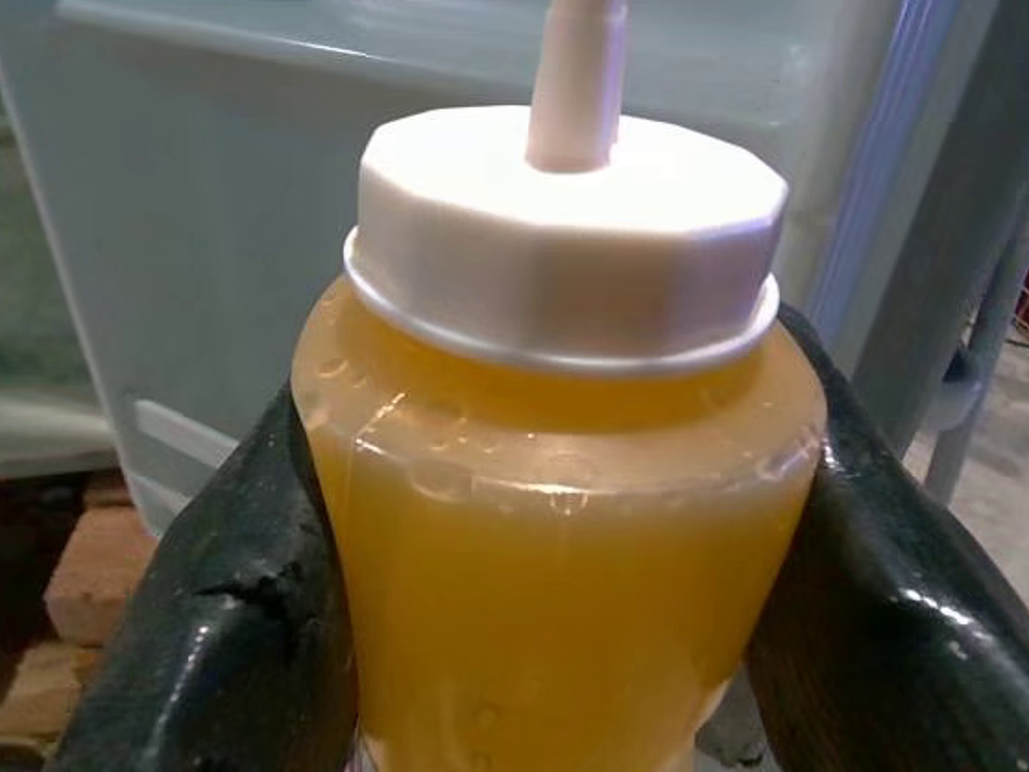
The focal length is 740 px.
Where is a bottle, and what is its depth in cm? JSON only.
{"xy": [560, 403], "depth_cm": 5.8}
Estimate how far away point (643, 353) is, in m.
0.058
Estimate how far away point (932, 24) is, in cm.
16.9
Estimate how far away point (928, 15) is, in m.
0.169
